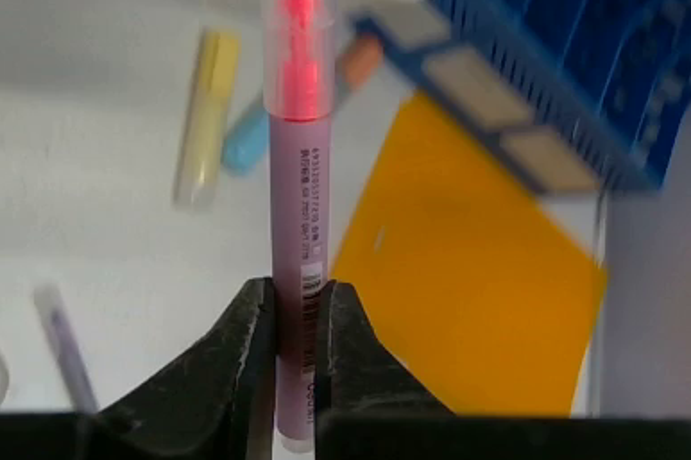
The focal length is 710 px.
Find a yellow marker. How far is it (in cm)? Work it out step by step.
Position in the image: (217, 68)
Edges: (191, 207), (222, 30)
Size in the image = sqrt((222 - 191)^2 + (207 - 30)^2) = 180 px
Actual size: about 11.7 cm
Distance = focal length * actual size / size in the image = 710 * 11.7 / 180 = 46.1 cm
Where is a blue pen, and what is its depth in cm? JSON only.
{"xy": [247, 138], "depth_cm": 46.6}
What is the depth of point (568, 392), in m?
0.679
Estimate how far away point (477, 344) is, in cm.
60.8
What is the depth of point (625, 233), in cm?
75.0
